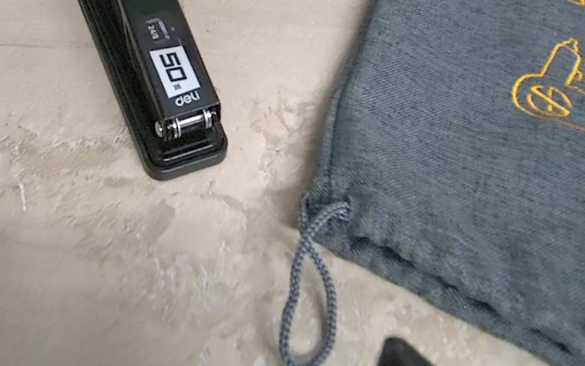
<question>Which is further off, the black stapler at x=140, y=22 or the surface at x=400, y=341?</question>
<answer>black stapler at x=140, y=22</answer>
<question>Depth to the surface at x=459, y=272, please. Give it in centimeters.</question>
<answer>19.8</answer>
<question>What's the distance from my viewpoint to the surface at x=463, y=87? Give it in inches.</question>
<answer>10.0</answer>
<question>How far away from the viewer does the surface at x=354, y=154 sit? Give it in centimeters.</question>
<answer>20.9</answer>
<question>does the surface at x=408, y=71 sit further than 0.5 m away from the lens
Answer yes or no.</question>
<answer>no</answer>
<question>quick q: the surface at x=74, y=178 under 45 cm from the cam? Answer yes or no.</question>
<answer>yes</answer>
